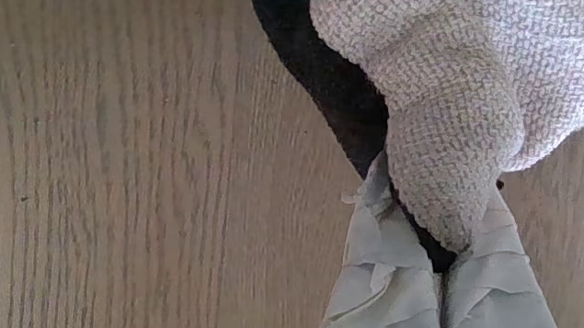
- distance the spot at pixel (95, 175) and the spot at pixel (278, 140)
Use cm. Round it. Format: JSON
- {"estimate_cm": 10}
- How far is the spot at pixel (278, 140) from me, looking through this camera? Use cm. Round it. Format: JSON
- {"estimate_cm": 34}
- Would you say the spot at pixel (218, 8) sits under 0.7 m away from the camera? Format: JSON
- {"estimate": true}
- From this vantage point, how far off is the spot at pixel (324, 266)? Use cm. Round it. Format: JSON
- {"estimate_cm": 38}
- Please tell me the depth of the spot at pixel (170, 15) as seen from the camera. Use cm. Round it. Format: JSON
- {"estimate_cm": 29}
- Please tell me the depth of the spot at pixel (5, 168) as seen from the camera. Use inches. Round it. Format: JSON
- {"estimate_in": 11}
